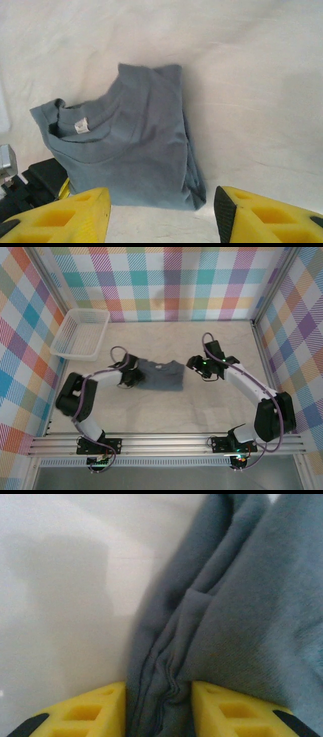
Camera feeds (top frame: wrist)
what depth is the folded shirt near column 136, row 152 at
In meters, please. approximately 0.221 m
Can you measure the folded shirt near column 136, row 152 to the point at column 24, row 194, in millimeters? approximately 172 mm
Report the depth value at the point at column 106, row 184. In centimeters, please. approximately 23.9 cm
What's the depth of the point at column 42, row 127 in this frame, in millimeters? approximately 271 mm
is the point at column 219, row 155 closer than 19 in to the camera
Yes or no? yes
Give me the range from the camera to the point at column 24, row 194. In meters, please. approximately 0.262 m
